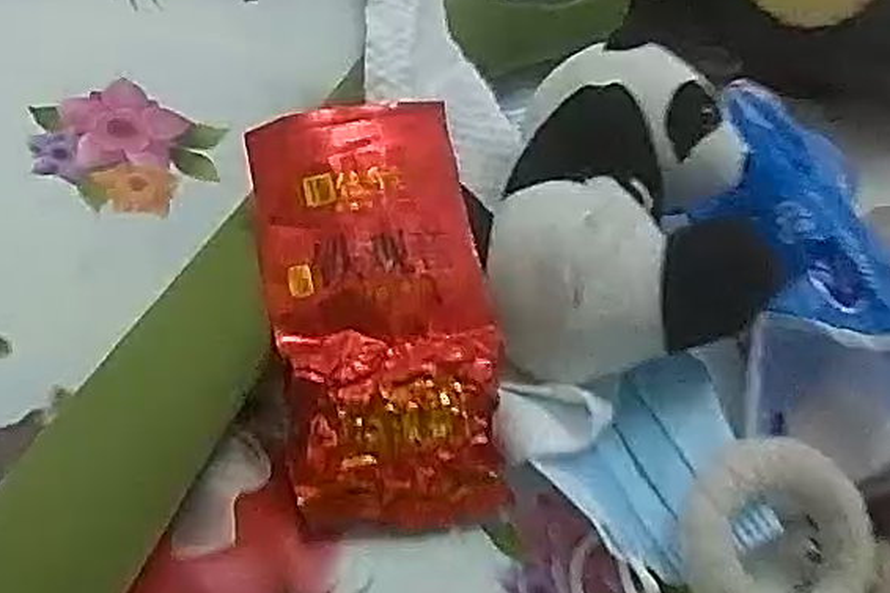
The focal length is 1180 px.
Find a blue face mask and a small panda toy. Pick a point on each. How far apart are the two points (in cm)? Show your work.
Blue face mask: pixel (669, 430), depth ≈ 30.6 cm
Small panda toy: pixel (625, 131), depth ≈ 31.2 cm
Difference across the image ≈ 8.1 cm
Depth difference = 31.2 − 30.6 = 0.6 cm
Straight-line distance = √(difference across the image² + depth difference²) = √(8.1² + 0.6²) = 8.1 cm
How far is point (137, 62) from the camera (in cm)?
35.8
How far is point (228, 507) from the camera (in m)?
0.269
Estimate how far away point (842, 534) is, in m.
0.301
